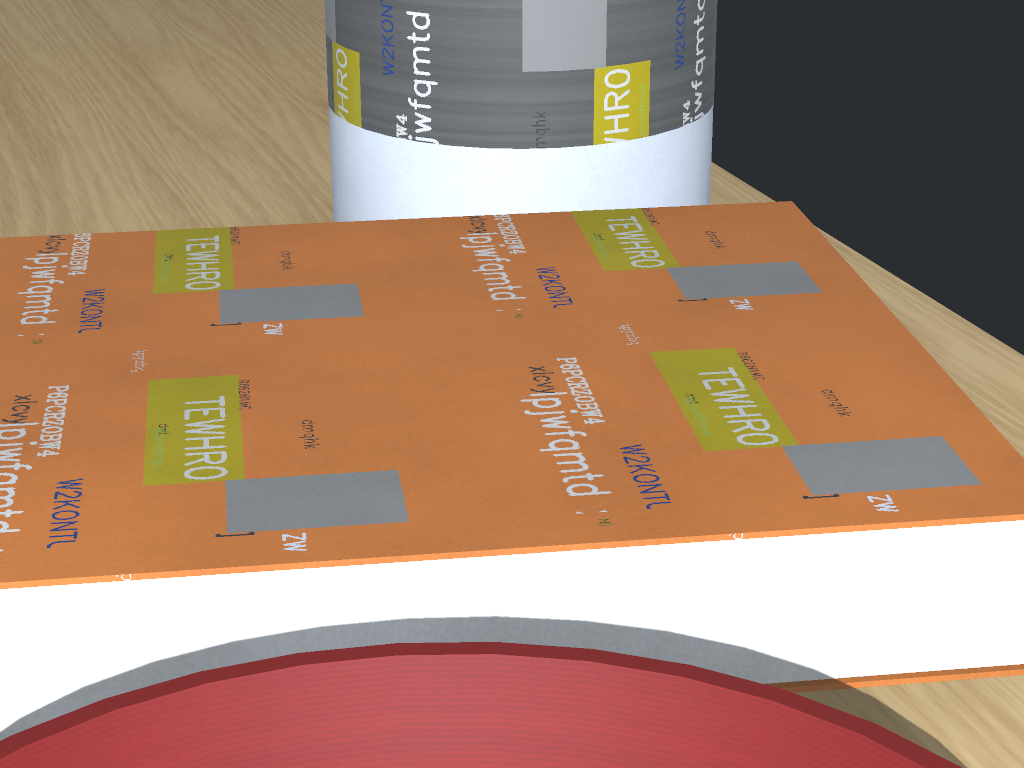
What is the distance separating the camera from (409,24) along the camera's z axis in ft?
1.42

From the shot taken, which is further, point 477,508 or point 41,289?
point 41,289

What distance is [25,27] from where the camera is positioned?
72.7 centimetres

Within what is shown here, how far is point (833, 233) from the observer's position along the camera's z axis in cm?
112.9

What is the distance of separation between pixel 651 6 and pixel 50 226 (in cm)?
17.1

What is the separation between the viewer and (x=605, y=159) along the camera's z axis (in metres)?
0.44

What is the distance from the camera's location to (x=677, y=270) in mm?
402

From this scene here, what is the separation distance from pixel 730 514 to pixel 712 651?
0.81 inches

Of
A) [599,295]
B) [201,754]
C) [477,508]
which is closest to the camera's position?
[201,754]

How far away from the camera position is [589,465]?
1.045 feet

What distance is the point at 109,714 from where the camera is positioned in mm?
238

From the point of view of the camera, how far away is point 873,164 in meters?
1.08

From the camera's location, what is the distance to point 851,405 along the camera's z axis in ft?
1.11

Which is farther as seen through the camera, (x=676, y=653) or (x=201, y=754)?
(x=676, y=653)

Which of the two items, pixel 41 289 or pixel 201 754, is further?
pixel 41 289

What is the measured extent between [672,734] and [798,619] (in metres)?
0.07

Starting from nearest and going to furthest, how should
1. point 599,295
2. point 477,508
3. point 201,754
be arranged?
point 201,754 → point 477,508 → point 599,295

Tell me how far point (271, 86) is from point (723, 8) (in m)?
0.62

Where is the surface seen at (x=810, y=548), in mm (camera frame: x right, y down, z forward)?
(43, 24, 301)

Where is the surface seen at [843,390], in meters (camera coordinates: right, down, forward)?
(0.055, 0.001, 0.346)

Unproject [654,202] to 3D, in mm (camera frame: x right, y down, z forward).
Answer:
(31, -39, 451)

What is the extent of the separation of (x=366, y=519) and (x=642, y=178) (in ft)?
0.55

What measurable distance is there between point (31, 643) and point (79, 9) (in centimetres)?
50.4
